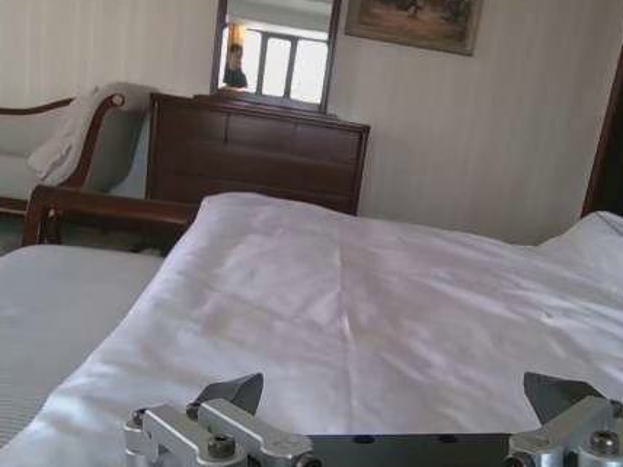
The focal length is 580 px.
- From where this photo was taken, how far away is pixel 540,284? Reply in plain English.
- The camera sees pixel 540,284 at a depth of 1156 mm.
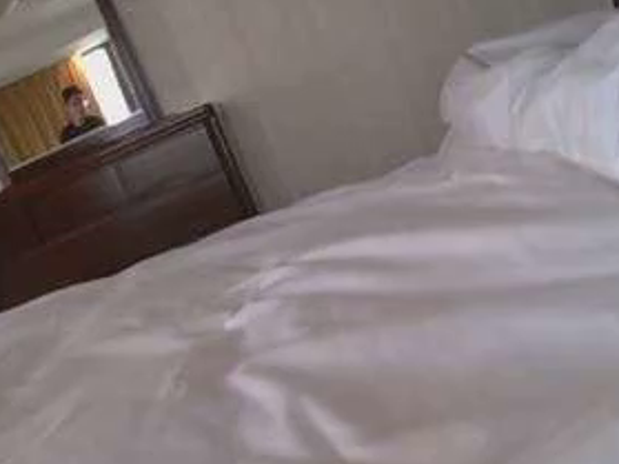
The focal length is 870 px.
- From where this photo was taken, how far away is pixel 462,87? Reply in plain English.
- The camera sees pixel 462,87 at a depth of 1372 mm.
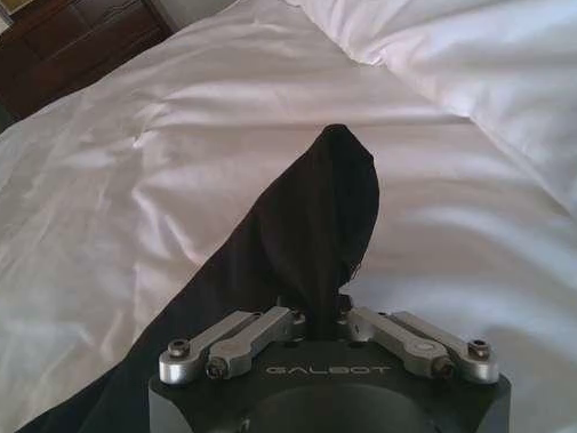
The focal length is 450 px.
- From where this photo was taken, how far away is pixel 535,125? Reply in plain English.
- The camera sees pixel 535,125 at a depth of 275 mm.
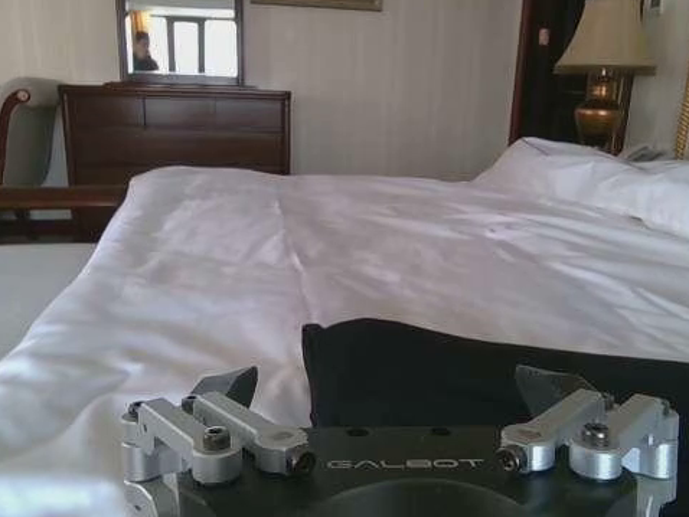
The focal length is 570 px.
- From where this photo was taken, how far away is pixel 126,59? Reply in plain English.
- The camera sees pixel 126,59 at a depth of 3223 mm.
